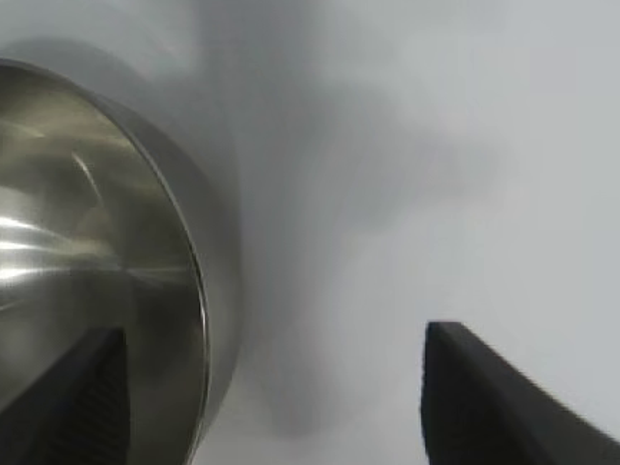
Give the depth of the surface at column 159, row 166 relative to the camera.
265 mm
Depth to the surface at column 557, row 458, please.
82 mm
Please compute the straight-line distance between the surface at column 159, row 166 and the surface at column 374, row 348.
129 mm
Is the surface at column 118, row 59 more distant from the camera than 200 mm?
yes
In terms of distance from the camera, does the surface at column 25, row 305 exceed the surface at column 536, row 20?
yes
